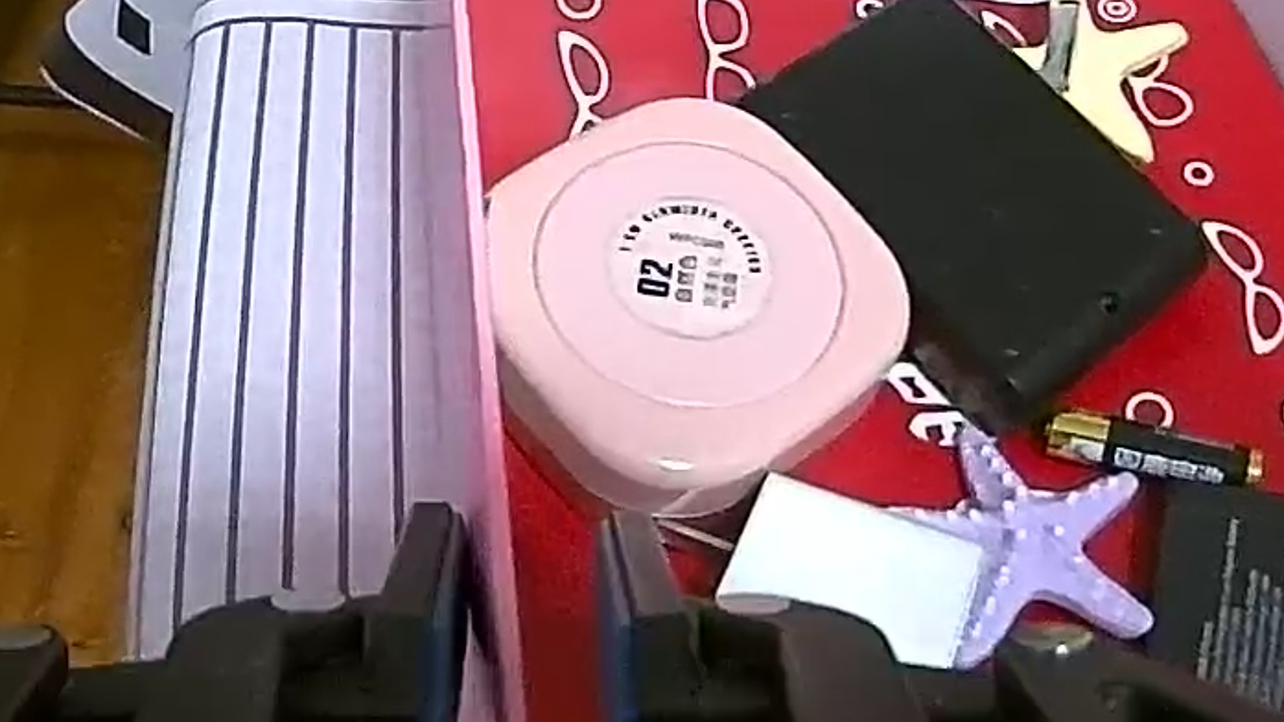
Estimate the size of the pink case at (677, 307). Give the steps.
Actual span: about 7.3 cm
Endpoints: (540, 158), (809, 451)
Span in the image = sqrt((809 - 540)^2 + (451 - 158)^2) = 398 px
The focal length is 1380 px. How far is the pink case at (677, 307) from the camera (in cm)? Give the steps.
Depth = focal length * actual span / span in the image = 1380 * 7.3 / 398 = 25.3 cm
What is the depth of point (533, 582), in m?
0.231
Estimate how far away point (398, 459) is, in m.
0.252
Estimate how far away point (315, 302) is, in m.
0.274
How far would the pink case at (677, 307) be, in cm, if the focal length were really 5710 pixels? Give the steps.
Depth = focal length * actual span / span in the image = 5710 * 7.3 / 398 = 104.7 cm
